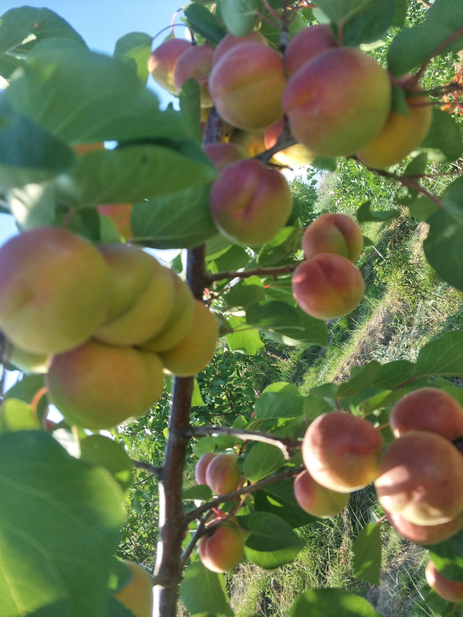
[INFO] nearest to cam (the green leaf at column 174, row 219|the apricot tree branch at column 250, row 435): the green leaf
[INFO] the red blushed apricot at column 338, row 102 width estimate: 4.4 centimetres
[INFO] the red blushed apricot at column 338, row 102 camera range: 27.4 centimetres
